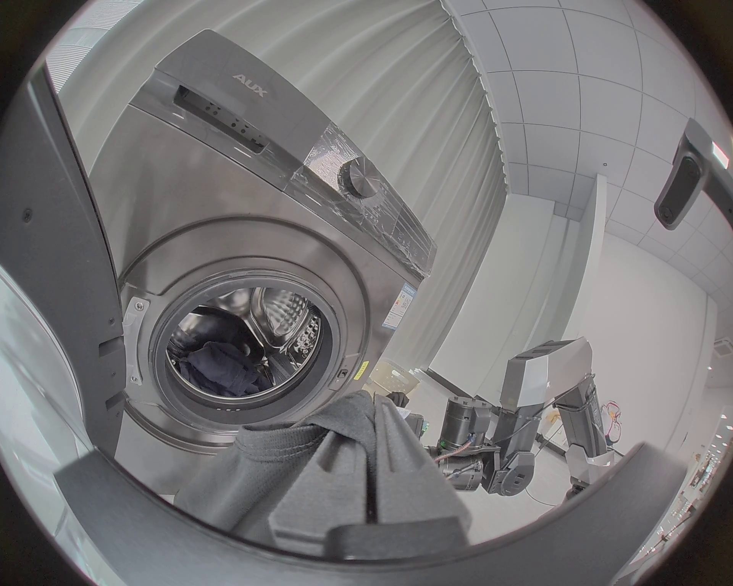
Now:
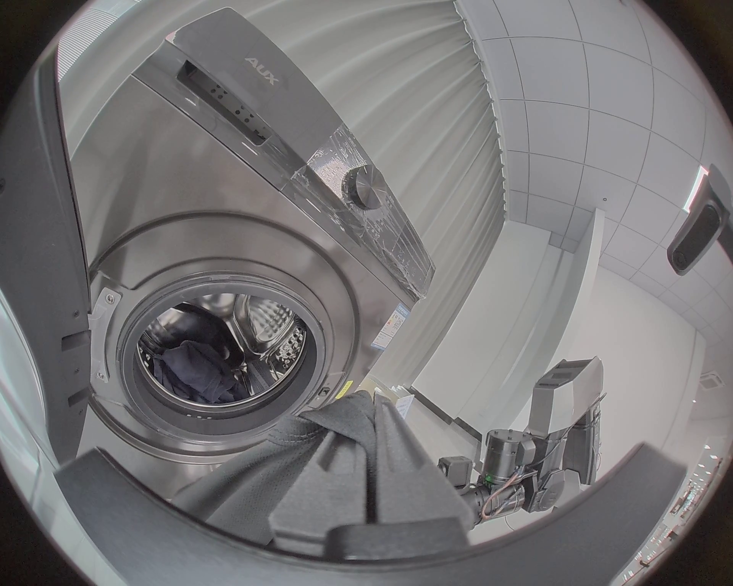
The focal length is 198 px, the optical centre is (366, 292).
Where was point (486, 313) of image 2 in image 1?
[496, 289]
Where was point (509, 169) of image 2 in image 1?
[505, 142]
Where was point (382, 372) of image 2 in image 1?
[398, 355]
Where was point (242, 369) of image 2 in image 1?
[263, 364]
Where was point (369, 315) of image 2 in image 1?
[378, 301]
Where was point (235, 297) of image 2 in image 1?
[250, 295]
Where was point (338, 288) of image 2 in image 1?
[346, 273]
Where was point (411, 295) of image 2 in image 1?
[416, 274]
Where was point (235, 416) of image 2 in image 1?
[261, 405]
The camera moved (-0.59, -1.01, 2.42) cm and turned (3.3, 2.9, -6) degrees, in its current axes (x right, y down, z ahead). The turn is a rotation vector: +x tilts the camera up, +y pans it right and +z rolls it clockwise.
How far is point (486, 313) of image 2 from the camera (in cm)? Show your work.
Same point in image 1: (496, 289)
Lens distortion: too large to triangulate
Estimated depth ≈ 225.6 cm
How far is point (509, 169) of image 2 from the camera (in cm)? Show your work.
Same point in image 1: (505, 142)
Lens distortion: too large to triangulate
Estimated depth ≈ 182.3 cm
